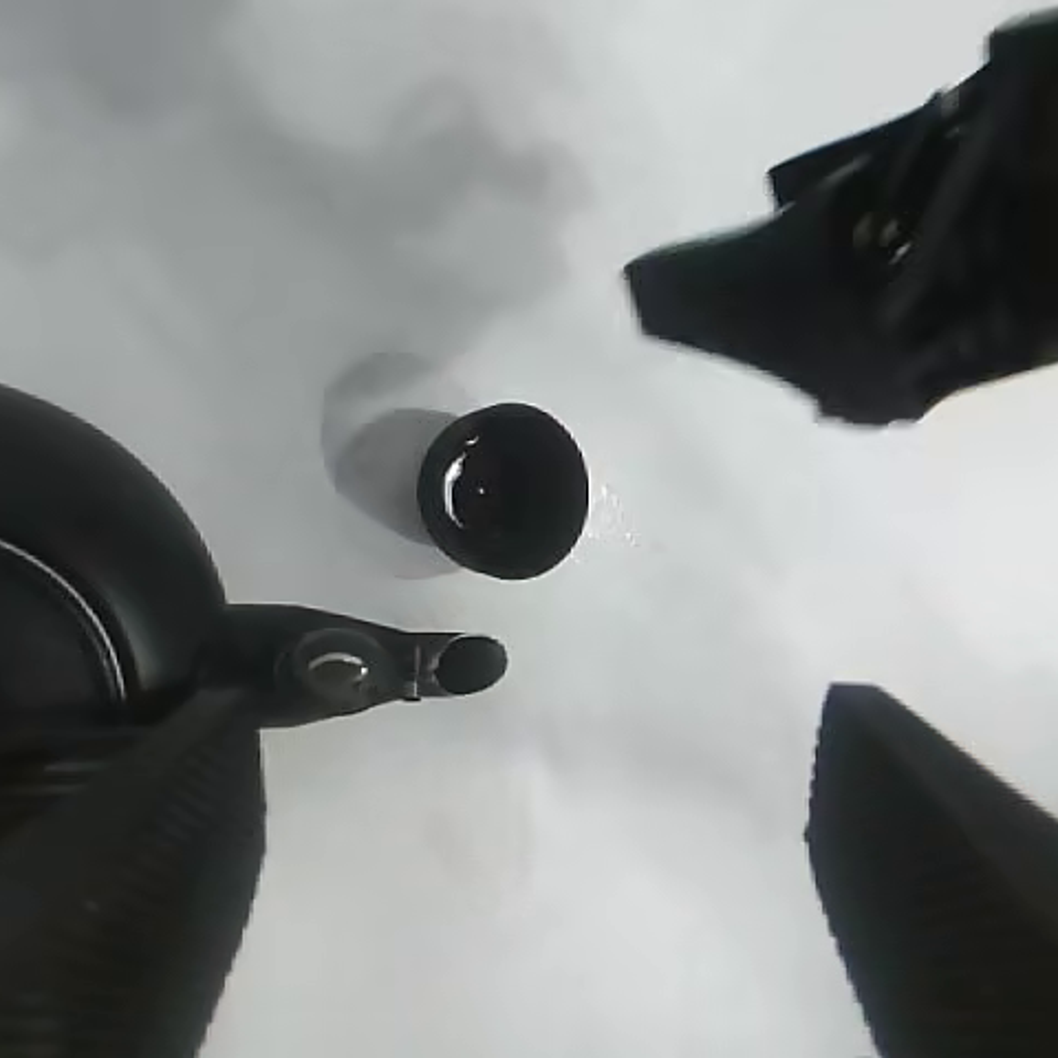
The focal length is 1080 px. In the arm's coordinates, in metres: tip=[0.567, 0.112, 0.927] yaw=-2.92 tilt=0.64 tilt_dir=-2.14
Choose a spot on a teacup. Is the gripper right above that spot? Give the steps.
Teacup: pixel (503, 488)
Going straight down, the gripper lands at: (165, 639)
Gap right in the picture ≈ 0.096 m
Gap up in the picture ≈ 0.045 m
Picture right, in the arm's axes = (cos(yaw), sin(yaw)) = (cos(-2.92), sin(-2.92)) = (-0.976, -0.220)
Picture up, in the arm's axes = (-sin(yaw), cos(yaw)) = (0.220, -0.976)
Move = gap right × picture right + gap up × picture up = 0.096 × (-0.976, -0.220) + 0.045 × (0.220, -0.976) = (-0.084, -0.065) m
Target = tip + move = (0.567, 0.112) + (-0.084, -0.065) = (0.483, 0.047) m
Length of the move = √((-0.084)² + (-0.065)²) = 0.106 m
Lined up (within 0.02 m)? 0.106 ≥ 0.02, so no
